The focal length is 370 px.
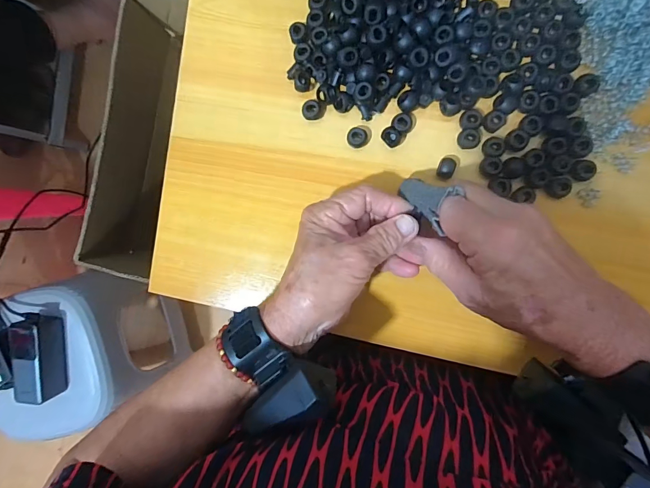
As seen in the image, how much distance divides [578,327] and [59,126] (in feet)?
3.447

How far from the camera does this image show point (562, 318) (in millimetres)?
230

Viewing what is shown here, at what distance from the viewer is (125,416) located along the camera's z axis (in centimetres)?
27.3

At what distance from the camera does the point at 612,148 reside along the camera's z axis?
0.987ft

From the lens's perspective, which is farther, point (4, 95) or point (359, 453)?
point (4, 95)

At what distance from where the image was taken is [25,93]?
109.9 centimetres

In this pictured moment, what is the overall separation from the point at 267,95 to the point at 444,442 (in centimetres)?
32.1

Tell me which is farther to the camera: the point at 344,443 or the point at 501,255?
the point at 344,443

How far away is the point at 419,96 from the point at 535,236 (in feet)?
0.495

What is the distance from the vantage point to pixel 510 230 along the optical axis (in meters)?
0.223

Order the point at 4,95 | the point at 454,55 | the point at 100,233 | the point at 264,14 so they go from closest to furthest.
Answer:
the point at 454,55 < the point at 264,14 < the point at 100,233 < the point at 4,95

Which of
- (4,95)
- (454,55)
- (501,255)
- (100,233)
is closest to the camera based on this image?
(501,255)

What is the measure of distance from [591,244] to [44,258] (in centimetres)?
125.9

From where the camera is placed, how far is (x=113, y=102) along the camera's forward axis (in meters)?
0.610

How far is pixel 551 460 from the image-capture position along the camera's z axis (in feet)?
1.127

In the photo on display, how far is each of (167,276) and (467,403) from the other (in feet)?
0.995

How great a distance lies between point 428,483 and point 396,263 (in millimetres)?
155

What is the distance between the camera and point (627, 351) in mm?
220

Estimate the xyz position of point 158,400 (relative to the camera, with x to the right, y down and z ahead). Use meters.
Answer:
(-0.123, 0.115, 0.271)

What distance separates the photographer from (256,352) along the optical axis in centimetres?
26.1

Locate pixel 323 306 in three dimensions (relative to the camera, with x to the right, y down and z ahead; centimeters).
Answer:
(-0.1, 4.4, 25.7)

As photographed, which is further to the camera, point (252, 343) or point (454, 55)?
point (454, 55)

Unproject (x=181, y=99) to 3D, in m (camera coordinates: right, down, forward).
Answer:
(-0.138, -0.138, 0.353)
